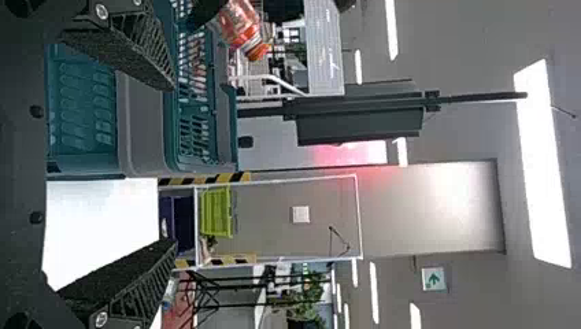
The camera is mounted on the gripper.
Give the range difference of the surface at (347, 148) relative to the surface at (396, 89). Round it.
0.7 meters.
Quick one: how much further out is the surface at (436, 43) than the surface at (191, 128)? Round it.
2.6 meters.
In this photo, does the surface at (376, 292) lie less than 3.1 meters from the point the shot was taken from? Write 1 for yes and 0 for no.
0
From this vantage point, how far off is the surface at (350, 113)? Round it.
1.6 meters.
